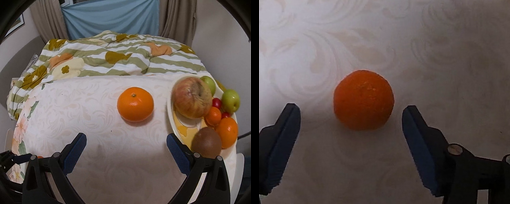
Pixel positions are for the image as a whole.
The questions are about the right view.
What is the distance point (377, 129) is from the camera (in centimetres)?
14.1

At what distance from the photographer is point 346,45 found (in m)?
0.143

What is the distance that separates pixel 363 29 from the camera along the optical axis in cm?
14.9

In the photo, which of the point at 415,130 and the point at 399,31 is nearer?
the point at 415,130

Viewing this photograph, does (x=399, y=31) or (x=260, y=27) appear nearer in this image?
(x=260, y=27)

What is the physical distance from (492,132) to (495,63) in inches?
2.57

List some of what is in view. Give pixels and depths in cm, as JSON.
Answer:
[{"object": "small orange", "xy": [363, 100], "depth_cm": 11.3}]

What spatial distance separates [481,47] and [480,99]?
1.99 inches

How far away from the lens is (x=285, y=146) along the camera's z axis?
0.087 meters

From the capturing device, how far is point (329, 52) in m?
0.139

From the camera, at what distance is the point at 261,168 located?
66mm

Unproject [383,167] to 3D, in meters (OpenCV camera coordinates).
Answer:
(0.001, 0.045, 0.139)

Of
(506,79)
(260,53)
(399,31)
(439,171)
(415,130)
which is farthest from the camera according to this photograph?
(506,79)

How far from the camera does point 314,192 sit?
0.123m

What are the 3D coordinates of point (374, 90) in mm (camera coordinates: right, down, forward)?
(-6, -6, 115)

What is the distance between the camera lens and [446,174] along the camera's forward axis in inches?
2.94

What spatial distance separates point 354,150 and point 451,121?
77 millimetres

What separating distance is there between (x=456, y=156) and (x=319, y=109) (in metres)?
0.090
